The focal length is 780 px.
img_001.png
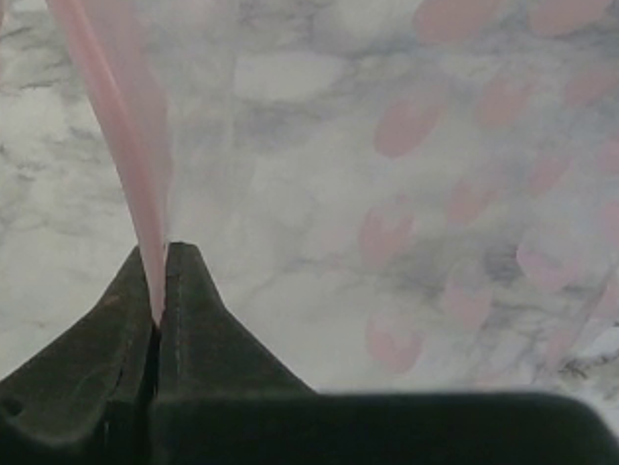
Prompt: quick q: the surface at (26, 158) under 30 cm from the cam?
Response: Nope.

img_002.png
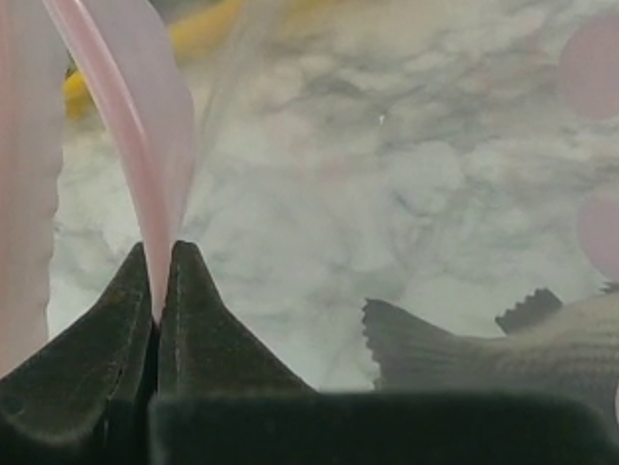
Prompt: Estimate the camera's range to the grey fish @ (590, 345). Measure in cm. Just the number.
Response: 35.3

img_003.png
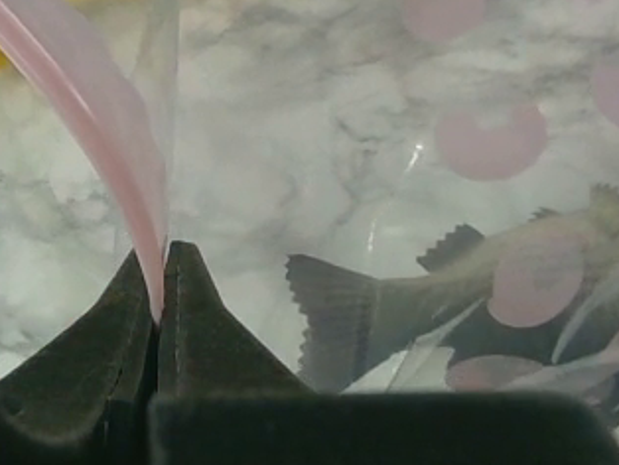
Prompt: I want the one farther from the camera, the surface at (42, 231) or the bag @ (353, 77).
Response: surface at (42, 231)

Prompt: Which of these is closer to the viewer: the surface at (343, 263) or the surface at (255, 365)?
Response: surface at (255, 365)

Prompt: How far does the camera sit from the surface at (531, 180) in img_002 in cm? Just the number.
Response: 39.2

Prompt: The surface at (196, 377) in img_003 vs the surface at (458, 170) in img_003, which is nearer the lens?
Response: surface at (196, 377) in img_003

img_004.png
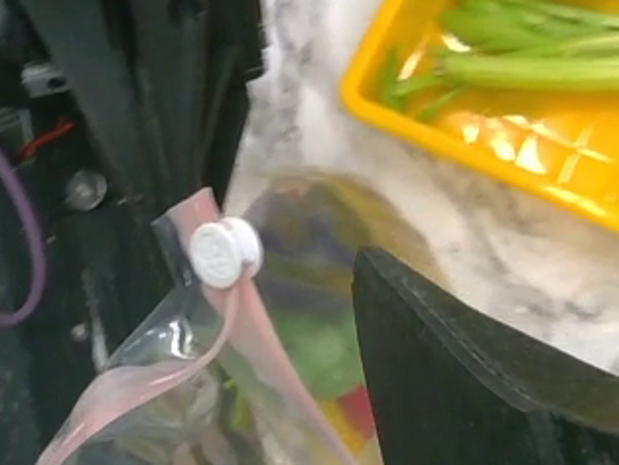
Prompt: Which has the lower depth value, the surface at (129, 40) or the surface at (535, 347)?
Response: surface at (535, 347)

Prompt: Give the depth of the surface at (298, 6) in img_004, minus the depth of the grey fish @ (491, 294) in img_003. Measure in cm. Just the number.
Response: 17.5

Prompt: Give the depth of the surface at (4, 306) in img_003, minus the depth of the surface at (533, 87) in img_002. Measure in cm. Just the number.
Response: 15.6

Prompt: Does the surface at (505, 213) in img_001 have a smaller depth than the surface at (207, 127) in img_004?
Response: Nope.

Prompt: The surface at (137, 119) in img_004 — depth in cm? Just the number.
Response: 18.8

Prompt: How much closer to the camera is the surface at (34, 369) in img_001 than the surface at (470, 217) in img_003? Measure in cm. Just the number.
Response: 30.5

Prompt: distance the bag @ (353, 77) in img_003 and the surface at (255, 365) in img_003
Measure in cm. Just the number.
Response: 33.6

